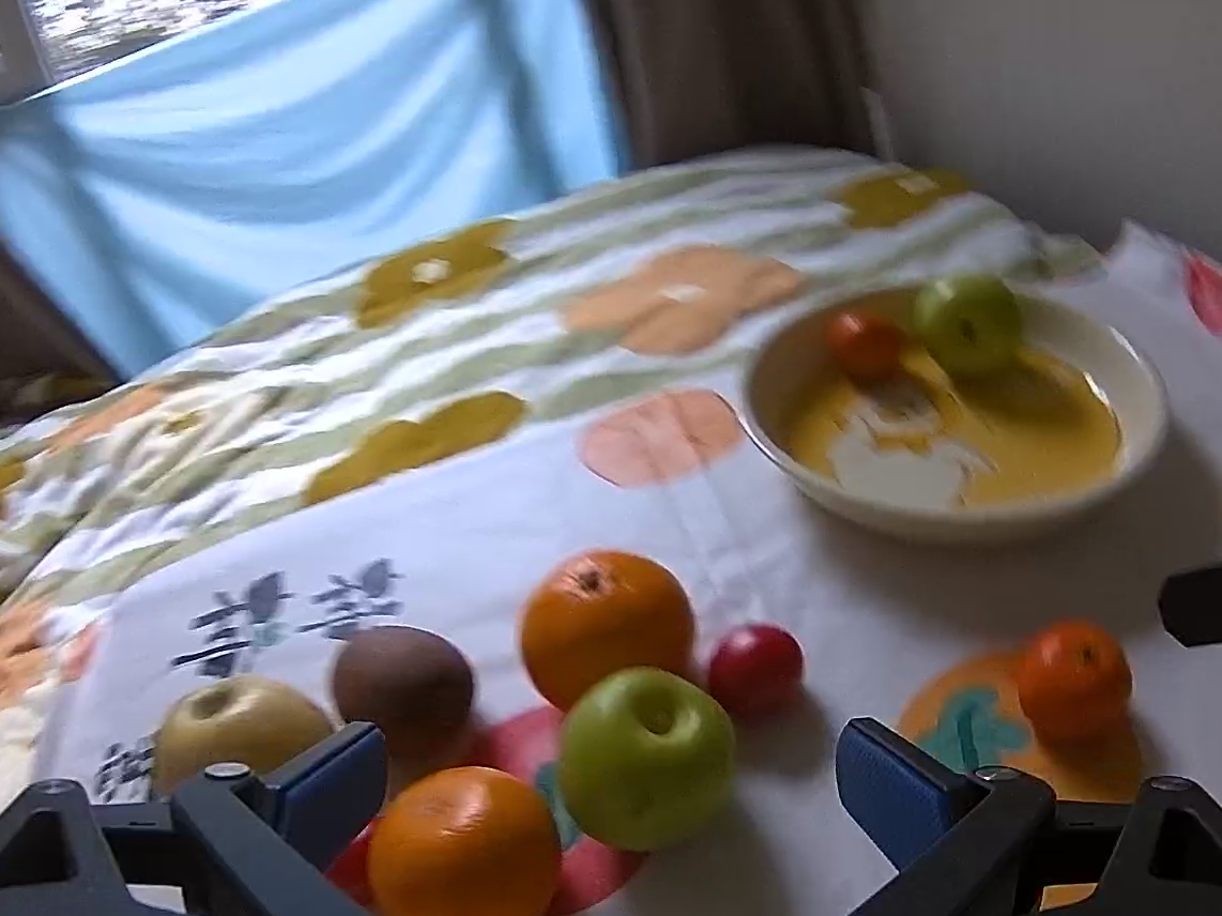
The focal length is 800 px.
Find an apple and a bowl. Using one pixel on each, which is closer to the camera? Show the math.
Apple: at (645, 744), depth ≈ 21.2 cm
Bowl: at (794, 362), depth ≈ 38.5 cm
Depths: 21.2 < 38.5
Closer to the camera: apple
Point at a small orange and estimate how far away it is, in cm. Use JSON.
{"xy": [467, 850], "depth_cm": 20.4}
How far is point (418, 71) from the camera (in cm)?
134.0
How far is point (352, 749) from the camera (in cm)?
12.8
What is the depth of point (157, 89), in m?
1.19
